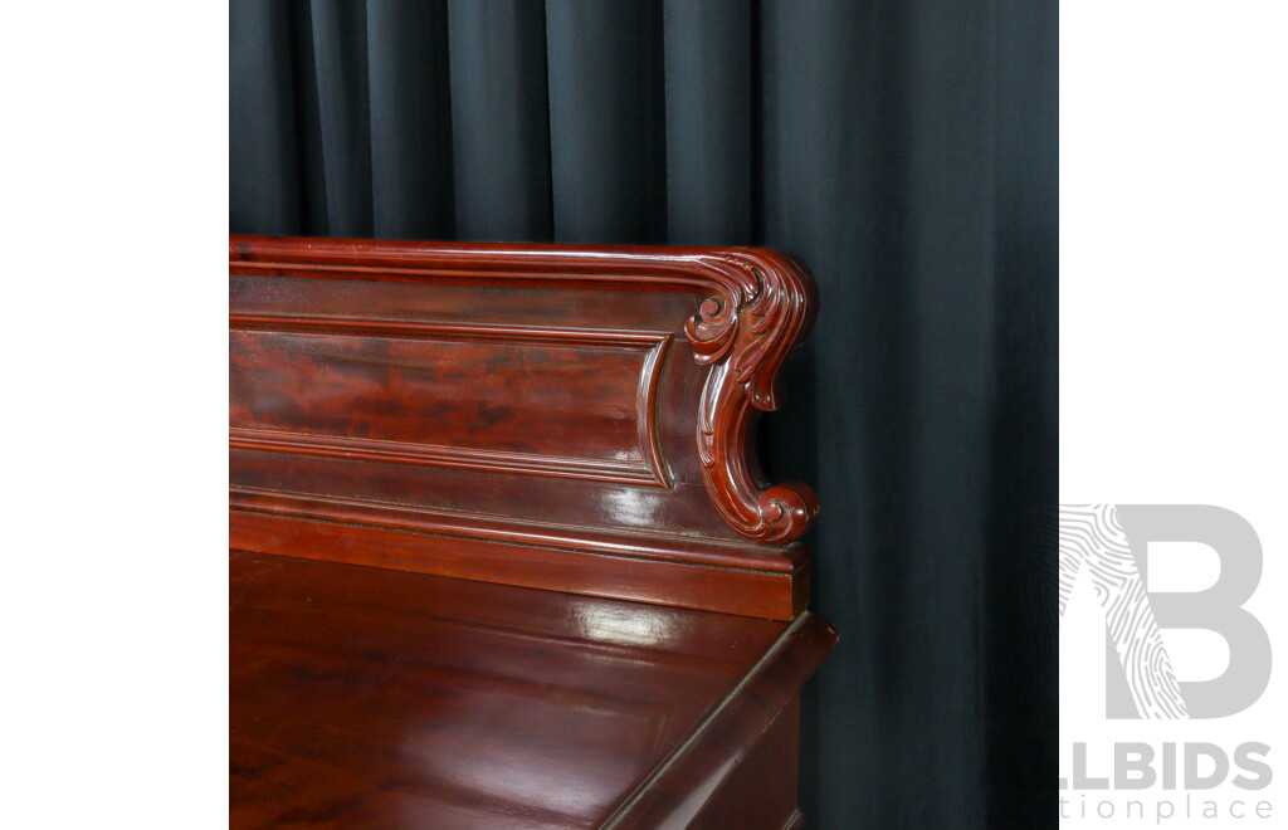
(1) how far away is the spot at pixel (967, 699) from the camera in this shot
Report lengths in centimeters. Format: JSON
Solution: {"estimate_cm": 128.9}
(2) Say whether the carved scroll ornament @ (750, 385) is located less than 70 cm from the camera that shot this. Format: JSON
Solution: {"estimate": false}
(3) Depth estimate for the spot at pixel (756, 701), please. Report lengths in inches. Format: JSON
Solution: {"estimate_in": 41.7}
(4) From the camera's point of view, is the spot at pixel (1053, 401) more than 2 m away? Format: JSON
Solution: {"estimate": false}
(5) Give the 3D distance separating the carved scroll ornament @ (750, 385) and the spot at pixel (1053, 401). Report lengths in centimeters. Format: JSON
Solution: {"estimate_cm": 27.9}
